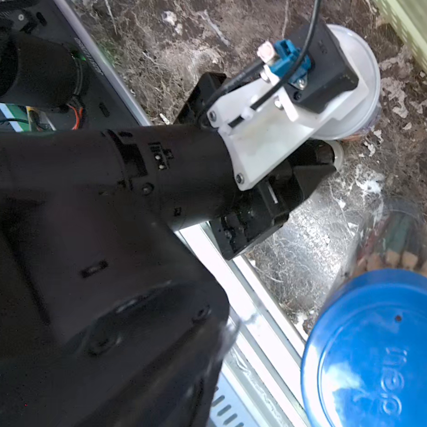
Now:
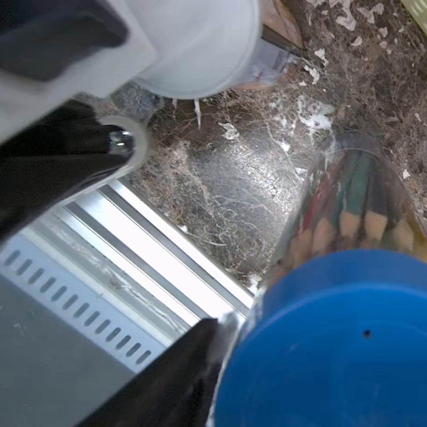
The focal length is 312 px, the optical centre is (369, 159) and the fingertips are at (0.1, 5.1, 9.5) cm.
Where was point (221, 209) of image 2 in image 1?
[284, 250]
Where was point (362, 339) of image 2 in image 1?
[396, 321]
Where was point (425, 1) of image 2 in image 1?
out of view
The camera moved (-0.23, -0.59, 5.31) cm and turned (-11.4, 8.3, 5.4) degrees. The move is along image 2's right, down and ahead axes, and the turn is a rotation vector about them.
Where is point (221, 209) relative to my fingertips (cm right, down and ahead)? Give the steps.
In image 1: (284, 250)
Lens distortion: small
With the camera's turn undone = (284, 250) rotated by (11.4, -8.3, -5.4) degrees = (244, 198)
Shift in x = 244 − 221 = 23 px
Pixels from centre = 244 − 369 = -125 px
Depth = (focal length × move right − pixels from centre × move ahead) / shift = (312 × (-0.23) − (-125) × 5.31) / 23 = (-71.76 − (-663.75)) / 23 = 591.99 / 23 = 25.7 cm
Right of the camera ≈ -12.2 cm
Down from the camera ≈ 3.8 cm
From the fingertips = (right, down, depth) − fingertips = (-12.2, 3.8, 25.7) − (0.1, 5.1, 9.5) = (-12.3, -1.3, 16.2) cm
Is that point where the fingertips would close? no
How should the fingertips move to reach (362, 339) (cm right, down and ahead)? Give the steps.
In image 1: (396, 321)
Lens distortion: small
With the camera's turn undone = (396, 321) rotated by (11.4, -8.3, -5.4) degrees = (361, 247)
Shift in y = 247 − 339 = -92 px
Pixels from centre = 247 − 159 = 88 px
Depth = (focal length × move down − pixels from centre × move ahead) / shift = (312 × (-0.59) − 88 × 5.31) / (-92) = (-184.08 − 467.28) / (-92) = -651.36 / (-92) = 7.1 cm
Right of the camera ≈ -0.1 cm
Down from the camera ≈ 3.8 cm
From the fingertips = (right, down, depth) − fingertips = (-0.1, 3.8, 7.1) − (0.1, 5.1, 9.5) = (-0.2, -1.3, -2.4) cm
Is that point where the fingertips would close? no
